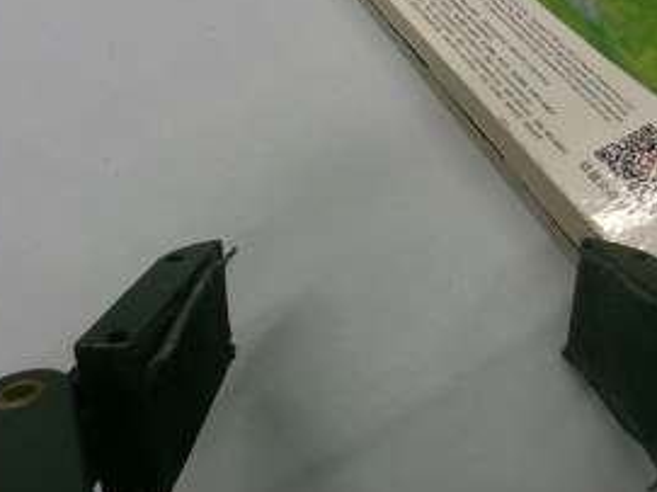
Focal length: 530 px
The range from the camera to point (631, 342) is 76 millimeters.
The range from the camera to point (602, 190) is 121 millimeters.
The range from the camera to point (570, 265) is 116 millimeters.
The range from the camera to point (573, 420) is 102 millimeters.
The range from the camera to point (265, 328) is 120 millimeters.
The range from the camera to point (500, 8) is 151 millimeters.
